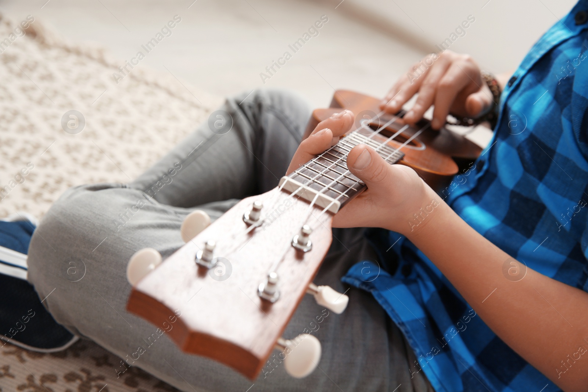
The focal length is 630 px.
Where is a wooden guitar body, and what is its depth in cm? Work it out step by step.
Position in the image: (419, 151)
Edge pixels: (315, 109), (467, 165)
Size in the image = √((467 - 315)² + (165 - 109)²) = 162 px
True size ≈ 15.0 cm
Distance = focal length × true size / size in the image = 630 × 15.0 / 162 = 58.3 cm
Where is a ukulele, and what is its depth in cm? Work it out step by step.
Position in the image: (276, 246)
Edge pixels: (173, 337), (426, 120)
Size in the image = √((426 - 173)² + (337 - 120)²) = 333 px
True size ≈ 17.1 cm
Distance = focal length × true size / size in the image = 630 × 17.1 / 333 = 32.4 cm
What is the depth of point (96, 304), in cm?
43.0
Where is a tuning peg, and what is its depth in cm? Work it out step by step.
Position in the image: (300, 354)
Edge pixels: (300, 378), (301, 334)
Size in the image = √((301 - 300)² + (378 - 334)²) = 44 px
True size ≈ 2.1 cm
Distance = focal length × true size / size in the image = 630 × 2.1 / 44 = 30.1 cm
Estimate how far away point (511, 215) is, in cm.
45.3
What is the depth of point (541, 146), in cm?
45.4
